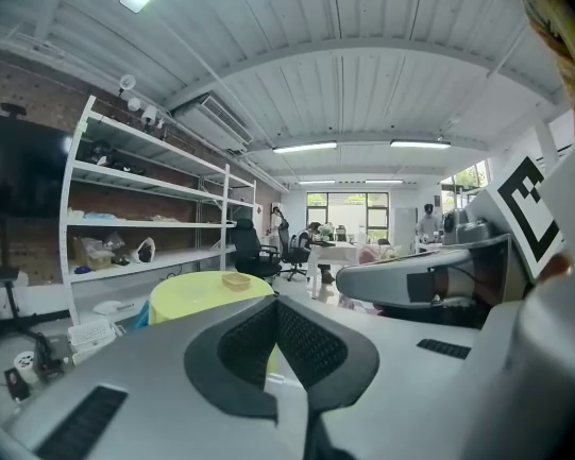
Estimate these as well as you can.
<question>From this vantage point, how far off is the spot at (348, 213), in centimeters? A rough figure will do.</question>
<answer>638 centimeters</answer>
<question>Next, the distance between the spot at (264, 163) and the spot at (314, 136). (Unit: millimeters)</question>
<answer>2023 millimeters</answer>
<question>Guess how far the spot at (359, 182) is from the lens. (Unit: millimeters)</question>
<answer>6147 millimeters</answer>
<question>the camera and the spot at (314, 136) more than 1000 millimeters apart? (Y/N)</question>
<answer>Y</answer>
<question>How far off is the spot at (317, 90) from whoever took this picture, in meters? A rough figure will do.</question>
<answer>1.80 meters</answer>
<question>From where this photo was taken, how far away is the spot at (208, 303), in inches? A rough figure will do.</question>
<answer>24 inches</answer>
